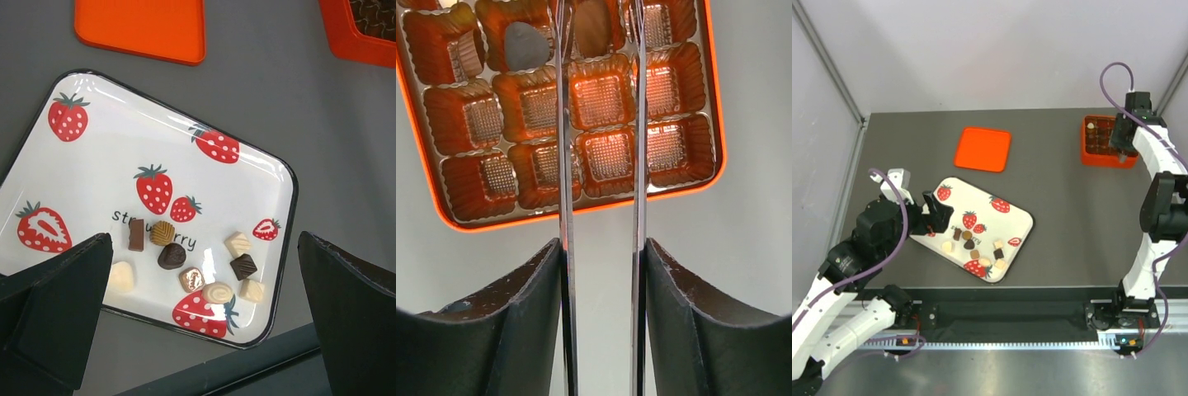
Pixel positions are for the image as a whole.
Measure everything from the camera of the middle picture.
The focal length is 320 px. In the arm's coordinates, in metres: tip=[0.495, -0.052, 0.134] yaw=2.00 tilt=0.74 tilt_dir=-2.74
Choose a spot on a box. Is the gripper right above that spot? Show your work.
Box: pixel (483, 119)
Going straight down, the gripper lands at: (602, 207)
Error right in the picture ≈ -0.089 m
Error up in the picture ≈ 0.068 m
Picture right, in the arm's axes = (cos(yaw), sin(yaw)) = (cos(2.00), sin(2.00)) = (-0.416, 0.909)
Picture up, in the arm's axes = (-sin(yaw), cos(yaw)) = (-0.909, -0.416)
Move = error right * picture right + error up * picture up = -0.089 * (-0.416, 0.909) + 0.068 * (-0.909, -0.416) = (-0.025, -0.109) m
Target = tip + move = (0.495, -0.052) + (-0.025, -0.109) = (0.470, -0.161) m
Distance to move = sqrt((-0.025)^2 + (-0.109)^2) = 0.112 m
Lined up (within 0.02 m)? 0.112 >= 0.02, so no
